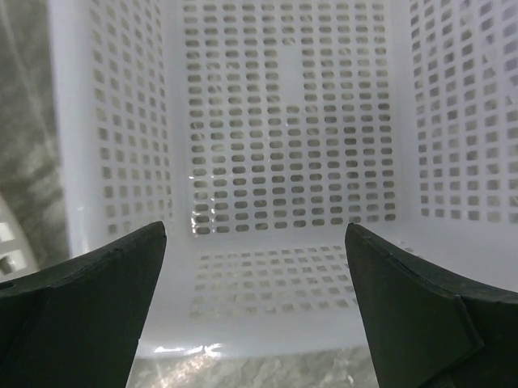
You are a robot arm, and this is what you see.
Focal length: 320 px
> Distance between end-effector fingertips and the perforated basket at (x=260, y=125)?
0.140 metres.
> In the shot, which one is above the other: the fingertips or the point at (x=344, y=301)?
The fingertips.
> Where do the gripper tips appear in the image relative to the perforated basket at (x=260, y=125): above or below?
Below.
